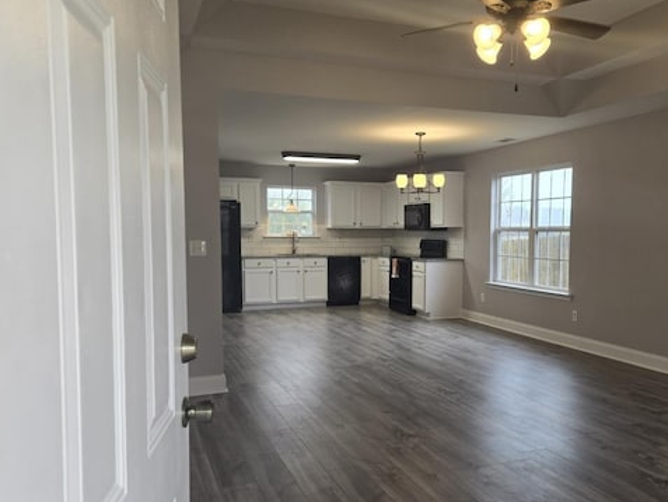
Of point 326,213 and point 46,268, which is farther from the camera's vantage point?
point 326,213

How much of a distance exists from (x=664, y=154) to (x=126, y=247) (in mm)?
5534

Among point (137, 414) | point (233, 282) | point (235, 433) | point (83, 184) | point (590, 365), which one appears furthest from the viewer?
point (233, 282)

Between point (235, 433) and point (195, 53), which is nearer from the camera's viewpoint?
point (235, 433)

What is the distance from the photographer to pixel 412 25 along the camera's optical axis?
442 centimetres

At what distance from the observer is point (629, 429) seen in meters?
3.46

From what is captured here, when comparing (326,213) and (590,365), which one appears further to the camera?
(326,213)

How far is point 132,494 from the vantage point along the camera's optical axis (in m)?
0.72

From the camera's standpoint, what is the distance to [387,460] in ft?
10.1

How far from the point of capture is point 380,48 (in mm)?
4414

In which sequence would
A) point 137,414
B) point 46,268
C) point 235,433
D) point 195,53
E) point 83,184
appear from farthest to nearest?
point 195,53, point 235,433, point 137,414, point 83,184, point 46,268

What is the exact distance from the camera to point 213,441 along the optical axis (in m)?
3.43

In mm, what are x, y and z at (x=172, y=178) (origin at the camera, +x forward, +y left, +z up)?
(1050, 301, 135)

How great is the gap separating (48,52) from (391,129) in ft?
19.2

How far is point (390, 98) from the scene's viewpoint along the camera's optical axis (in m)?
4.80

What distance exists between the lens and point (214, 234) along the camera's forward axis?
4.47m

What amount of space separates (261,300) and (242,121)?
3975 millimetres

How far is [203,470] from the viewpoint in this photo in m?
3.01

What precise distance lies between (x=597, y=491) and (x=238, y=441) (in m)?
2.09

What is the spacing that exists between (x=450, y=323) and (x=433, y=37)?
4.35 meters

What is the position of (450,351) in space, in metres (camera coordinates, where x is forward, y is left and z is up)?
(5.93, -1.30, -1.12)

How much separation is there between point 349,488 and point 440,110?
3.55 meters

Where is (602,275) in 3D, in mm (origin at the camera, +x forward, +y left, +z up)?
(5676, -2906, -264)
